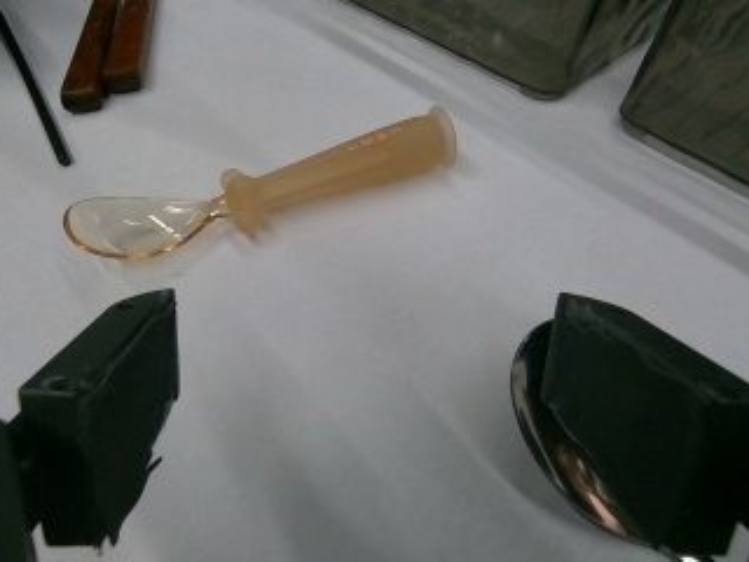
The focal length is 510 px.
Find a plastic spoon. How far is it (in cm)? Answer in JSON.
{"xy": [120, 228], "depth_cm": 17.4}
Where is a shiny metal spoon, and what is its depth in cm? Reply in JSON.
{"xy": [565, 462], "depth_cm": 10.2}
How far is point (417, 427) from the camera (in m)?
0.126
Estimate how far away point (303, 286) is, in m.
0.155
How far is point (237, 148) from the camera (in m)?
0.196
